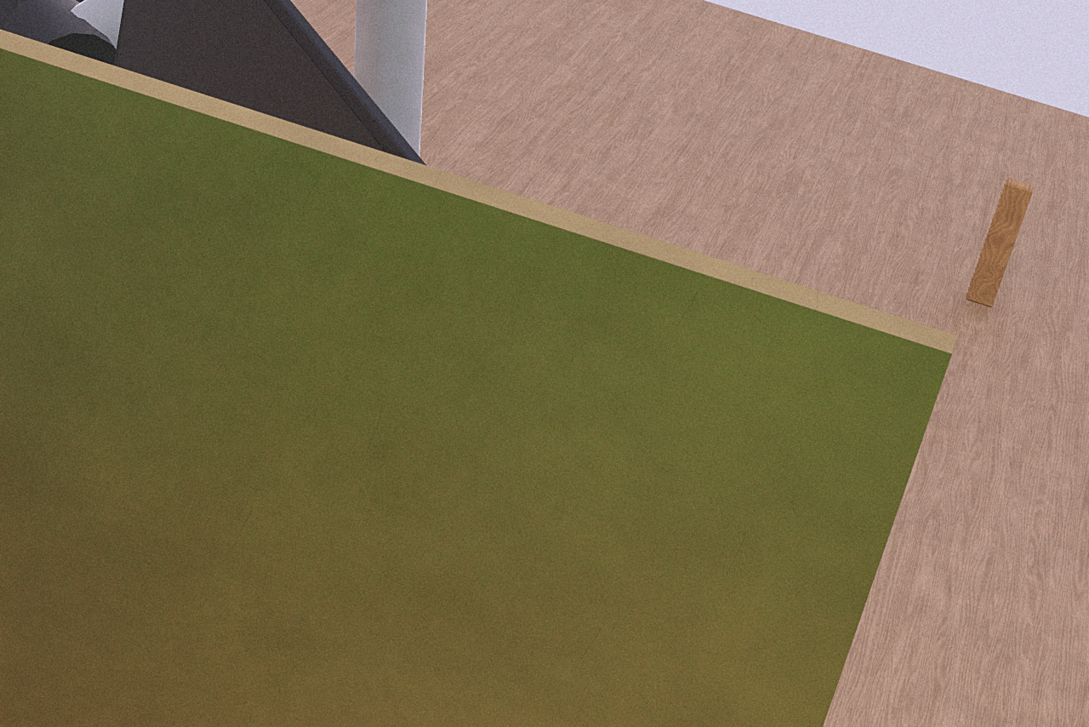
- the spot at pixel (x=116, y=26) or the spot at pixel (x=149, y=495) nearer to camera
- the spot at pixel (x=149, y=495)
- How far from the spot at pixel (x=116, y=21) is the spot at pixel (x=395, y=108)?
- 0.27 meters
- I need to know which is nearer the camera, the spot at pixel (x=395, y=108) or the spot at pixel (x=131, y=47).
- the spot at pixel (x=131, y=47)
- Quick one: depth of the spot at pixel (x=116, y=21)?
- 1.74 meters
- what is distance of the spot at pixel (x=88, y=30) to the camera
- 1.71 meters
- Find the distance between the spot at pixel (x=358, y=42) and the camera.
- 1.90 meters
